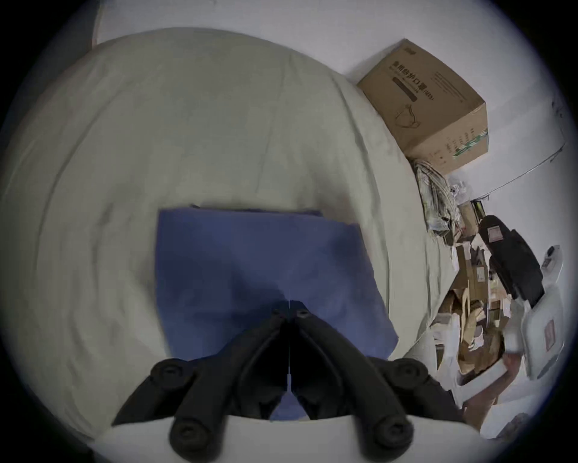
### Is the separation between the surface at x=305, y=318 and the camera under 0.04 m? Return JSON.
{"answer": false}

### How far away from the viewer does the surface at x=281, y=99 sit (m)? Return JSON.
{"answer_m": 0.257}

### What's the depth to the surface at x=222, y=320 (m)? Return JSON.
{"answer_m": 0.114}

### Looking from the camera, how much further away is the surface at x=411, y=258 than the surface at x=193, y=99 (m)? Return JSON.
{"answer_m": 0.144}

